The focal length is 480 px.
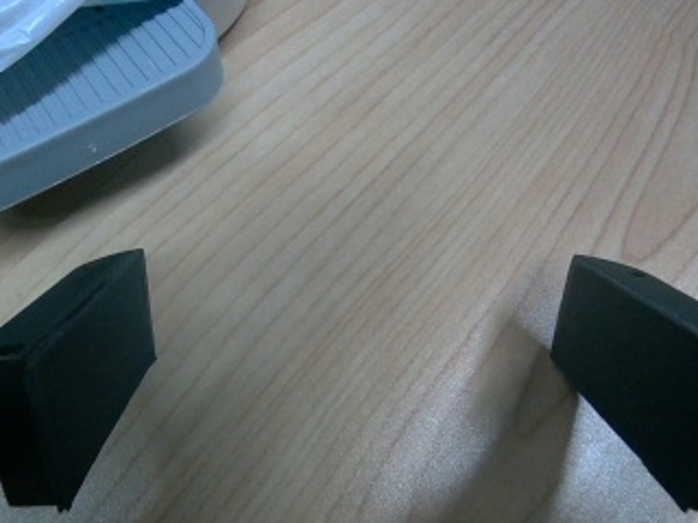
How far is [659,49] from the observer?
0.484 ft

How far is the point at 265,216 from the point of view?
112 mm

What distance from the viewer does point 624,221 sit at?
11.9cm

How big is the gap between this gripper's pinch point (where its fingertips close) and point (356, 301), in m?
0.010

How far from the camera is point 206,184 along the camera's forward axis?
115mm

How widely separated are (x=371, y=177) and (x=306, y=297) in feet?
0.118

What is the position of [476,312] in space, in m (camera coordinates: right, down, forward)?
(0.027, 0.011, 0.106)

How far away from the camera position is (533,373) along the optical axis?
100 mm

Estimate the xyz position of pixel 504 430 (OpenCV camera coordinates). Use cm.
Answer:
(3.0, 3.3, 9.5)

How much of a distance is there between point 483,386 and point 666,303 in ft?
0.127

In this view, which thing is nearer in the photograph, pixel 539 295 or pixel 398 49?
pixel 539 295

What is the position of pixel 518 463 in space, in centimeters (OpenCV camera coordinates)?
(3.2, 3.8, 9.2)

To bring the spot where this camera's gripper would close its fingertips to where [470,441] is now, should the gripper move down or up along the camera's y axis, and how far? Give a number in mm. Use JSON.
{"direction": "down", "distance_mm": 27}

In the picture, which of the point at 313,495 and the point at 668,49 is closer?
the point at 313,495

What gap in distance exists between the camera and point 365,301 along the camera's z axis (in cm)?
10.5

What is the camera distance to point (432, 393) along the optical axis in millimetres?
97

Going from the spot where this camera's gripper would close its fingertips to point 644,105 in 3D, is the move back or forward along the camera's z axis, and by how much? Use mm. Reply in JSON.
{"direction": "forward", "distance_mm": 23}

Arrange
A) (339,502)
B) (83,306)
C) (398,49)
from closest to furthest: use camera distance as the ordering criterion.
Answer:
(83,306) → (339,502) → (398,49)

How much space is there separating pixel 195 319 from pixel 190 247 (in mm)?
18

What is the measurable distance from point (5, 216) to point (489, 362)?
0.117 meters

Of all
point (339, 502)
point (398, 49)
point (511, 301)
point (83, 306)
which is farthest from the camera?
point (398, 49)

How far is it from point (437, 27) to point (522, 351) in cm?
10.1

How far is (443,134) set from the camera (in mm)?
127

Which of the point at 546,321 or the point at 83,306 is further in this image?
the point at 546,321

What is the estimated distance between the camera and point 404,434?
9.3cm

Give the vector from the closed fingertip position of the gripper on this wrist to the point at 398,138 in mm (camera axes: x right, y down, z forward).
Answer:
(13, -40, 12)

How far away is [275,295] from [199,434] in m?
0.032
